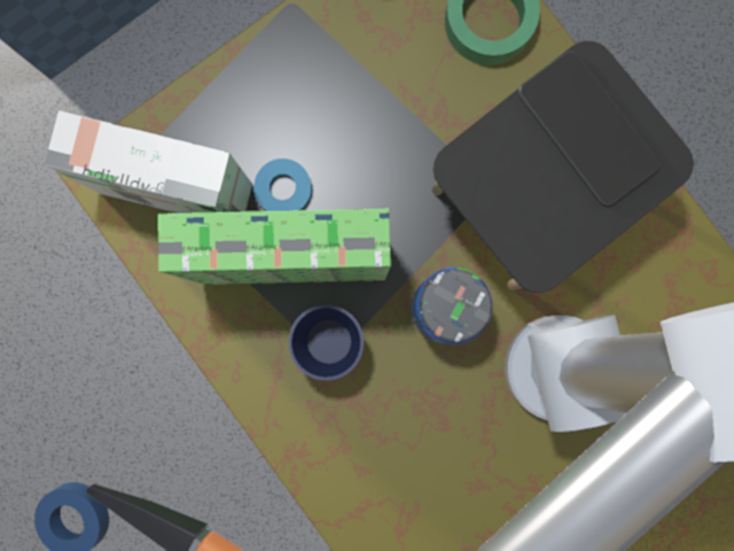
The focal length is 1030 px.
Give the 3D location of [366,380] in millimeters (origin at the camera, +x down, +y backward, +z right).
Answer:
(129, -1263, -1)

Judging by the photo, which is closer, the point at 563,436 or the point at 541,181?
the point at 541,181

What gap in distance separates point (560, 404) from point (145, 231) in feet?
1.80

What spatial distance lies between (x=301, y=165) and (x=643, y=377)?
548 millimetres

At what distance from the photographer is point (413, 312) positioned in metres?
1.22

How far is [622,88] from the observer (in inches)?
42.59

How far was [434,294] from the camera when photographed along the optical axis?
1.12m

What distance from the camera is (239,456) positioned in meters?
1.96

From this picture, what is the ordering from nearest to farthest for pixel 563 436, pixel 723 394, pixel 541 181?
pixel 723 394 → pixel 541 181 → pixel 563 436

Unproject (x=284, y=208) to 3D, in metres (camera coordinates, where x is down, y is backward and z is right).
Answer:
(-0.082, -1.253, -0.100)

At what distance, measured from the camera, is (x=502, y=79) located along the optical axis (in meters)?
1.28

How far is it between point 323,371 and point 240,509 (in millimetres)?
849

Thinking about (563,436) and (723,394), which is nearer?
(723,394)

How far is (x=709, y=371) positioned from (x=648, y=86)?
1.36 meters

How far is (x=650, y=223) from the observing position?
50.17 inches

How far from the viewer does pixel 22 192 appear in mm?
1982

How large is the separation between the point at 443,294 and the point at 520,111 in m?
0.21

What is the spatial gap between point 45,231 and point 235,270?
1.10 meters

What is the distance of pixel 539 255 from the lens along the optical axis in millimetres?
1072

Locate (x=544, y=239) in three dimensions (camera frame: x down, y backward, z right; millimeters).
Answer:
(-38, -1073, 184)

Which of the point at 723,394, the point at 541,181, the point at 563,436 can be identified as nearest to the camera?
the point at 723,394

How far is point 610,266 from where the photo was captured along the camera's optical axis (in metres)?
1.27
